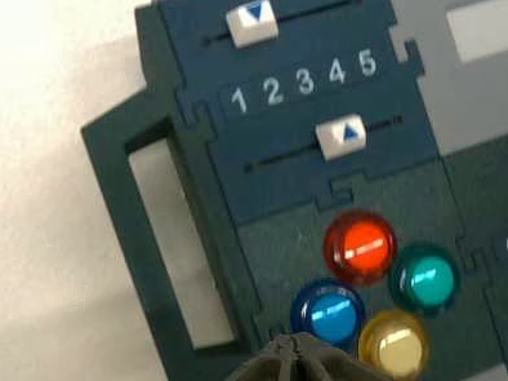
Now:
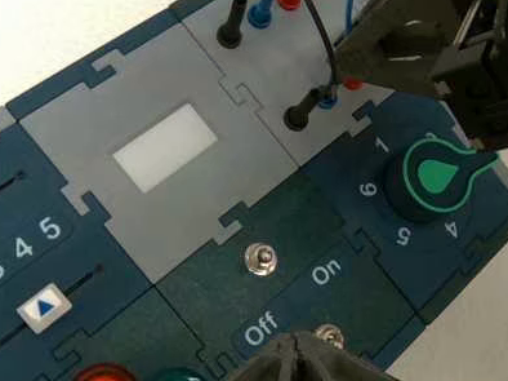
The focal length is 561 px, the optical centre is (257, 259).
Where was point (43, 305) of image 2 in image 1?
[348, 131]
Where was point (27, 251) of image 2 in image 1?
[340, 76]
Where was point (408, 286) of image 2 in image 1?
out of view
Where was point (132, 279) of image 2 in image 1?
[423, 142]
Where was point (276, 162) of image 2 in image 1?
out of view
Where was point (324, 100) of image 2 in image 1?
out of view
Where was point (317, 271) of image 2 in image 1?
out of view
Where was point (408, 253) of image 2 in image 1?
out of view
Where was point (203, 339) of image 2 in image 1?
[467, 227]
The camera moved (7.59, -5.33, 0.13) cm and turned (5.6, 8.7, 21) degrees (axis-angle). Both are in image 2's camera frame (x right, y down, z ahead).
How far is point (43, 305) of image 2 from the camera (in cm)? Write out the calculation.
In image 1: (348, 131)
Lens distortion: small
Corrected for the turn = (348, 131) rotated by (-5.6, -8.7, -21) degrees = (222, 179)
Shift in x = 222 - 43 = 179 px
Pixels from centre = 222 - 257 = -35 px
Depth = (focal length * move right - pixels from centre * move ahead) / shift = (561 * 7.59 - (-35) * 0.13) / 179 = (4257.99 - (-4.55)) / 179 = 4262.54 / 179 = 23.8 cm
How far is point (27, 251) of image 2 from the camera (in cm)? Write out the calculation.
In image 1: (340, 76)
Lens distortion: small
Corrected for the turn = (340, 76) rotated by (-5.6, -8.7, -21) degrees = (196, 133)
Shift in x = 196 - 27 = 169 px
Pixels from centre = 196 - 257 = -61 px
Depth = (focal length * move right - pixels from centre * move ahead) / shift = (561 * 7.59 - (-61) * 0.13) / 169 = (4257.99 - (-7.93)) / 169 = 4265.92 / 169 = 25.2 cm
